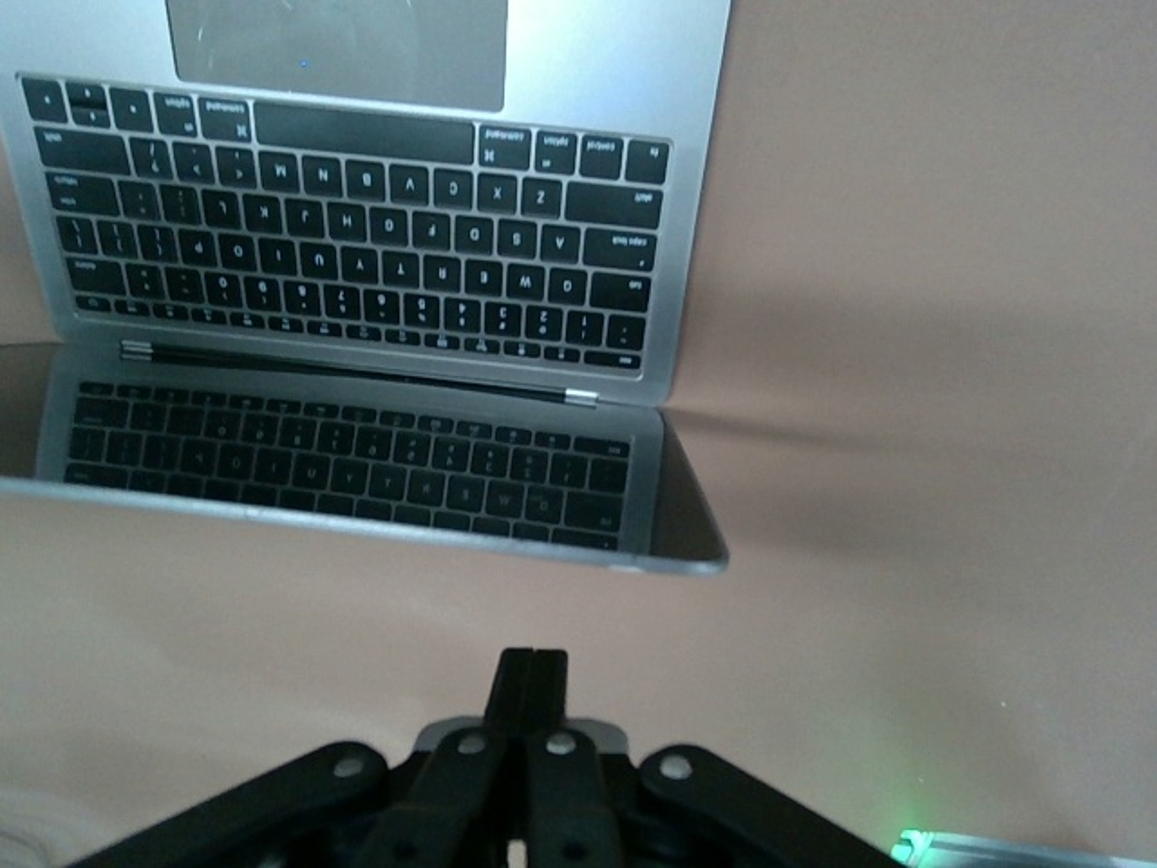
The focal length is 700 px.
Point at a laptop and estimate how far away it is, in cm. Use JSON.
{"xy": [364, 245], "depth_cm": 31.2}
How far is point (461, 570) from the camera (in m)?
0.396
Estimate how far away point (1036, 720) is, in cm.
41.9
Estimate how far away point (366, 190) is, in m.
0.301
